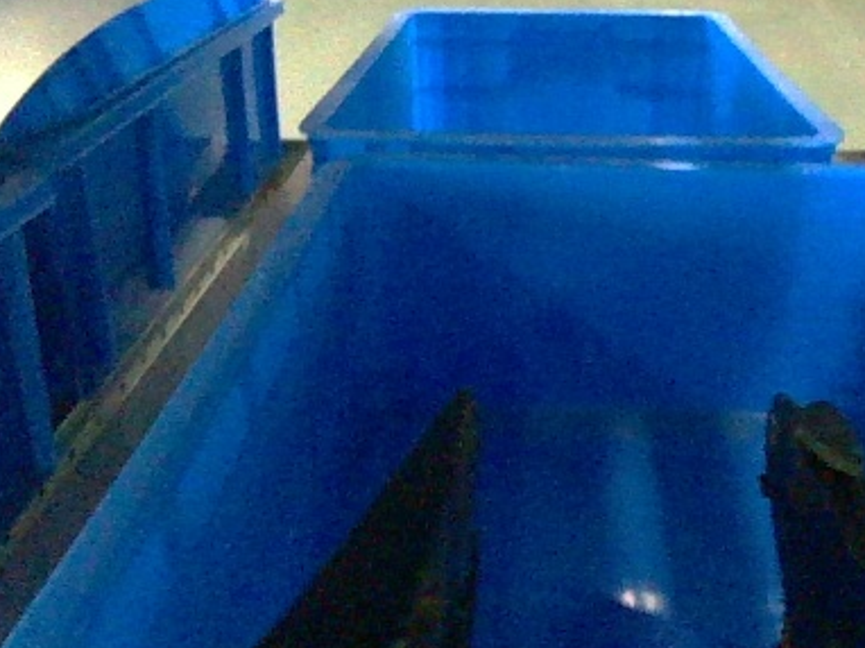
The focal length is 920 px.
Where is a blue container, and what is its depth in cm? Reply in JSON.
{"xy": [644, 87], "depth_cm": 90.8}
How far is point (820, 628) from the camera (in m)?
0.08
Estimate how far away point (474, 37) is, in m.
0.91
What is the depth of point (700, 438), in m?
0.52
